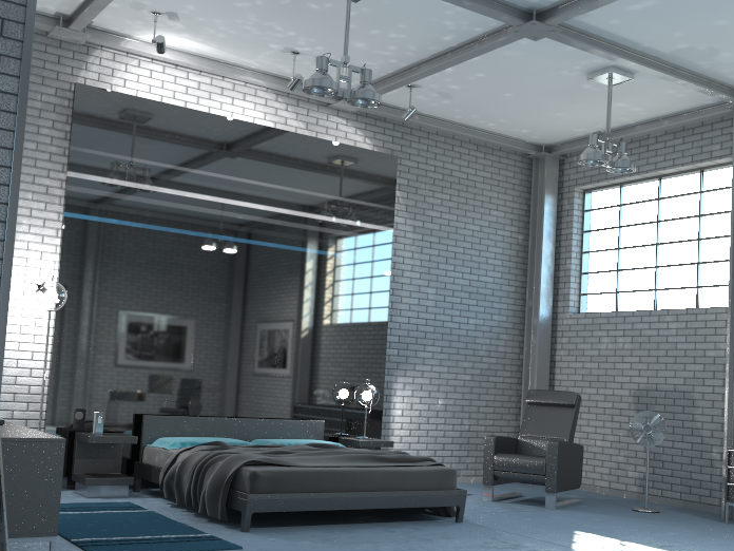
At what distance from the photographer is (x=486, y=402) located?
35.2ft

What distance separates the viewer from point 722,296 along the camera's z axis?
30.6 ft

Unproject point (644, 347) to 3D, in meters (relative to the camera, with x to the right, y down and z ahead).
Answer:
(2.96, 0.77, 9.83)

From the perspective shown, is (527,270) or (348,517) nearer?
(348,517)

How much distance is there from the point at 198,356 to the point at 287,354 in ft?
3.02

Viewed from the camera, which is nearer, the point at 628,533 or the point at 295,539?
the point at 295,539

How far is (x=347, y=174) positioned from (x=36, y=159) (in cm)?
305

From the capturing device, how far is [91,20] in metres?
7.84

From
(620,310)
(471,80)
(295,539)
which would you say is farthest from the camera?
(620,310)

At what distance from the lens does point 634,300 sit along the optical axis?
10287 mm

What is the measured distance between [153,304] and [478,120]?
4131 mm

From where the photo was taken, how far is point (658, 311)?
9731 millimetres

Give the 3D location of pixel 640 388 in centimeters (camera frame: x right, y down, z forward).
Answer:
(291, 120, 981)

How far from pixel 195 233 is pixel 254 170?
886mm

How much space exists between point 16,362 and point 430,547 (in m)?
4.00

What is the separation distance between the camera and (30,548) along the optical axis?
5373 millimetres

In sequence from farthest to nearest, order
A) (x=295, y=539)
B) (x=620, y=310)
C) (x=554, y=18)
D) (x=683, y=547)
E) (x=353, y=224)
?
(x=620, y=310) → (x=353, y=224) → (x=554, y=18) → (x=683, y=547) → (x=295, y=539)

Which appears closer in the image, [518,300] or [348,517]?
[348,517]

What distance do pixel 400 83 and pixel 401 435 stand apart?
12.2ft

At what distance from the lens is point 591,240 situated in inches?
431

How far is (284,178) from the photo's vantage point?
366 inches

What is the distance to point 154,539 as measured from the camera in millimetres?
5769

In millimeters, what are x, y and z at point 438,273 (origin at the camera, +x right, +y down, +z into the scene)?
(799, -17, 10462)
